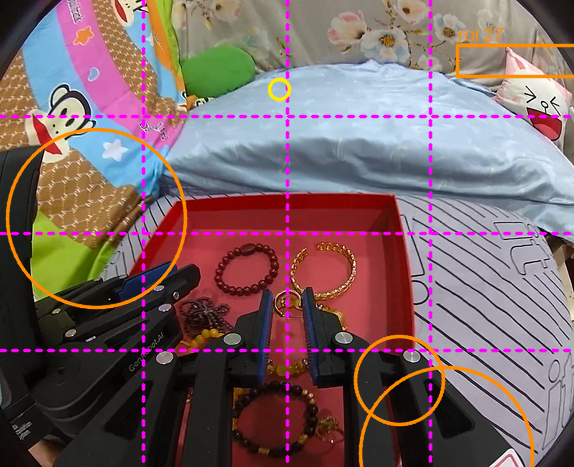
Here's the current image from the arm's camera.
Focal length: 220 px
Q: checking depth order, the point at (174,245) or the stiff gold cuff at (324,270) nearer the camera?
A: The stiff gold cuff at (324,270) is nearer.
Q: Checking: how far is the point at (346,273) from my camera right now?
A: About 19.1 centimeters from the camera.
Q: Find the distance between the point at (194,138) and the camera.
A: Roughly 41.4 centimeters from the viewpoint.
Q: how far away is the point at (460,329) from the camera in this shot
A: It's about 13.1 centimeters away.
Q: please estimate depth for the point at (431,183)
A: 28.7 centimeters or so.
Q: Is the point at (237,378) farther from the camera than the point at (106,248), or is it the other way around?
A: The point at (106,248), it's more distant.
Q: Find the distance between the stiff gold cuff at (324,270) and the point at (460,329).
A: Close to 13.5 centimeters.
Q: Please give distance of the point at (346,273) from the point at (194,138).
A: My estimate is 42.1 centimeters.
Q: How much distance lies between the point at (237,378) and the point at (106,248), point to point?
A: approx 38.8 centimeters
